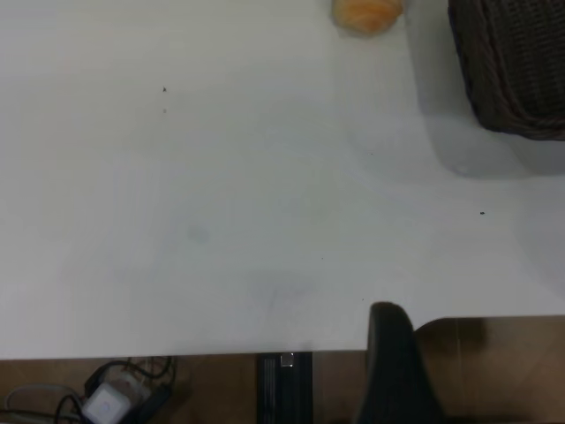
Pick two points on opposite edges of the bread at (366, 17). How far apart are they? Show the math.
Real span ≈ 5.6 cm
Edge pixels: (334, 17), (396, 17)
Apparent span = 396 - 334 = 62 px
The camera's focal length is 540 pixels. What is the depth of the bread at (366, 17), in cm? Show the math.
Depth = focal length * real span / apparent span = 540 * 5.6 / 62 = 48.8 cm
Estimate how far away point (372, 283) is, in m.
0.46
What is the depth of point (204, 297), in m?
0.45
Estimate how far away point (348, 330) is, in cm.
45.2
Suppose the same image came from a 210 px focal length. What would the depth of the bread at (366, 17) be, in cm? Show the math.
Depth = focal length * real span / apparent span = 210 * 5.6 / 62 = 19.0 cm
